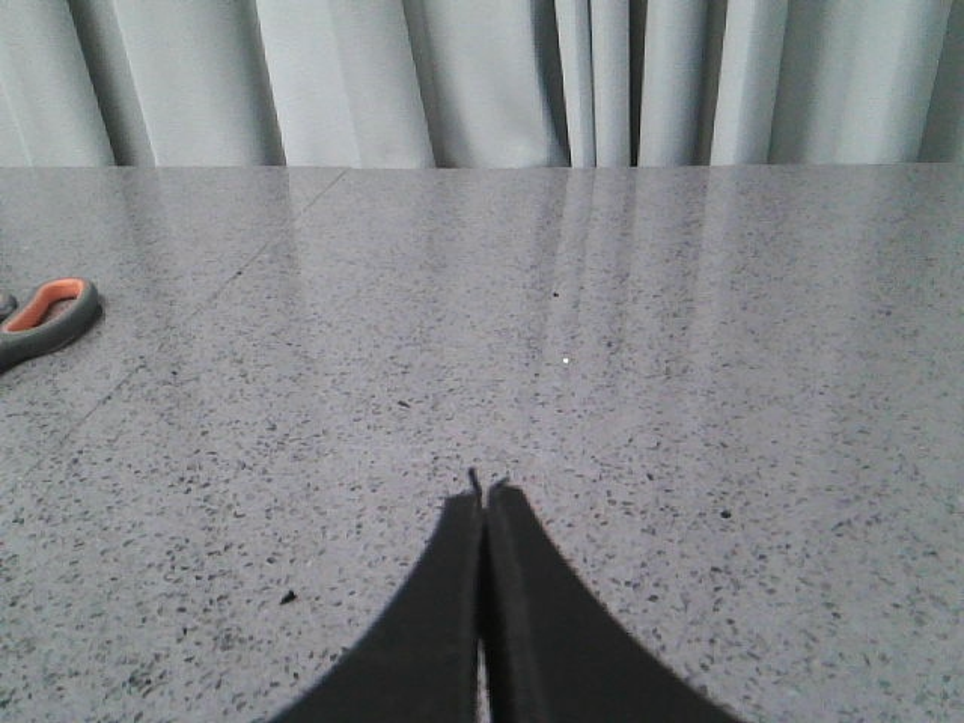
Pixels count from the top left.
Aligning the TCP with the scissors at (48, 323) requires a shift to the left.
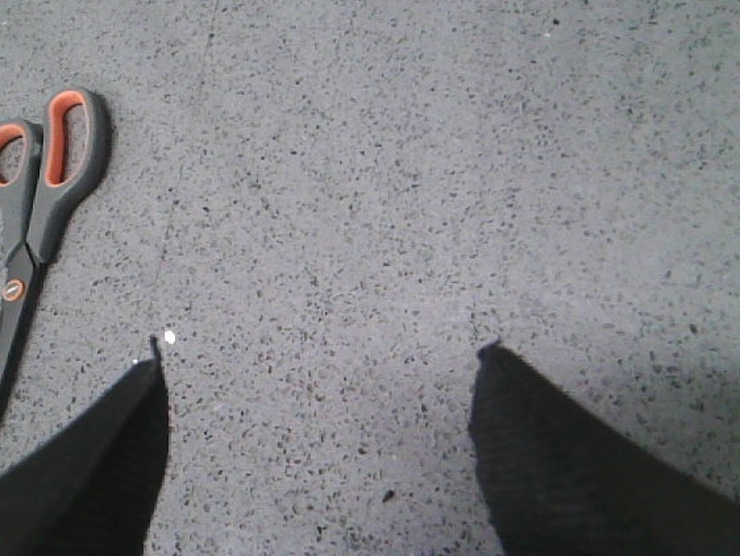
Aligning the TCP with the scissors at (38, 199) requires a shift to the left.
